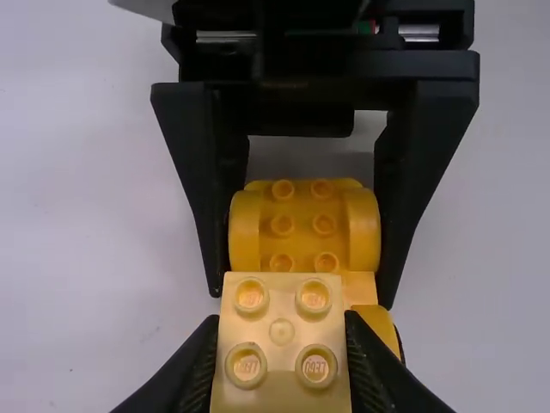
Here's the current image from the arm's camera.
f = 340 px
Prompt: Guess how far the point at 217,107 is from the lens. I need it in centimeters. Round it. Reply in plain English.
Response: From where the picture was taken, the point at 217,107 is about 12 cm away.

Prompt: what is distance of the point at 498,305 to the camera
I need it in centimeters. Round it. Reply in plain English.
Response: The point at 498,305 is at a depth of 13 cm.

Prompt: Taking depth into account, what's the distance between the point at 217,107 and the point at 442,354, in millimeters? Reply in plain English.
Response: The distance from the point at 217,107 to the point at 442,354 is 123 mm.

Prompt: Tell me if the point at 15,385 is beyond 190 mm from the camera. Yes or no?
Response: No

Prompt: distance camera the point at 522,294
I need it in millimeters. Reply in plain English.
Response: The distance between the lens and the point at 522,294 is 136 mm.

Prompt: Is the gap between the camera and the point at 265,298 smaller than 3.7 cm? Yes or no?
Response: No

